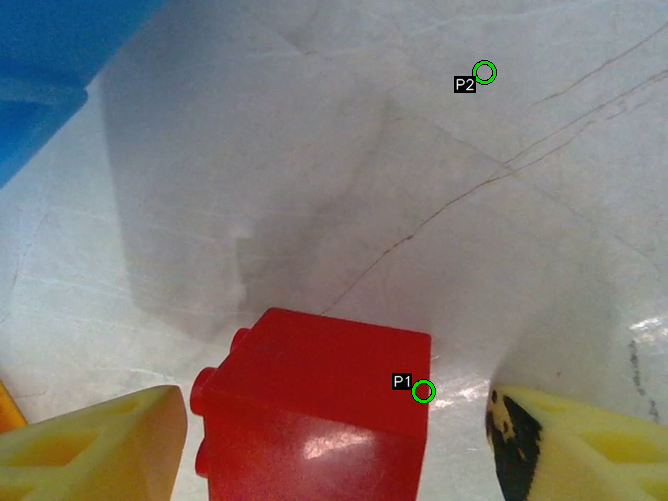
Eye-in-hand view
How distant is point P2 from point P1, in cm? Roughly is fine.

Looks like 6cm.

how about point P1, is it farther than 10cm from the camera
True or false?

False.

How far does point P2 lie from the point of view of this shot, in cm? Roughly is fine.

The depth is 7cm.

